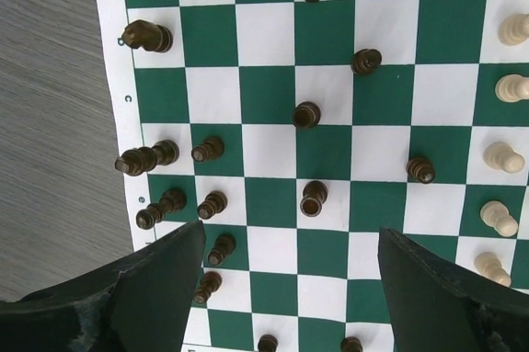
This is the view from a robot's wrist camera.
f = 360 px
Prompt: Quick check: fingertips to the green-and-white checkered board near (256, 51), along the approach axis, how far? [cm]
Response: Roughly 13.2 cm.

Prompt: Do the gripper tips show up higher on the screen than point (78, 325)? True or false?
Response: True.

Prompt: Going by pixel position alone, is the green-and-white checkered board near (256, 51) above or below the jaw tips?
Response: In the photo, the green-and-white checkered board near (256, 51) is above the jaw tips.

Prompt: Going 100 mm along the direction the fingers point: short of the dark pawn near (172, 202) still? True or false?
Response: False

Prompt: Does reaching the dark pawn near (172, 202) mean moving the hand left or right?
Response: Confirmed: left.

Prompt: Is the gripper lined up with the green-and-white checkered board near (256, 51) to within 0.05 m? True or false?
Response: True

